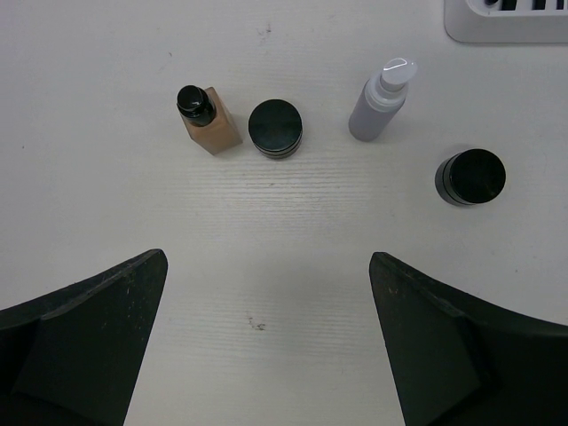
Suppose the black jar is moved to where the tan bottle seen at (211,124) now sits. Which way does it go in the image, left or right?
left
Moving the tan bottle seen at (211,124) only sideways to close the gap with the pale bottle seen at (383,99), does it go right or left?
right
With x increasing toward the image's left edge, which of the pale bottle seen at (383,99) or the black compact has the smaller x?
the pale bottle
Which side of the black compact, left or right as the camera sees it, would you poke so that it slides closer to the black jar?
left
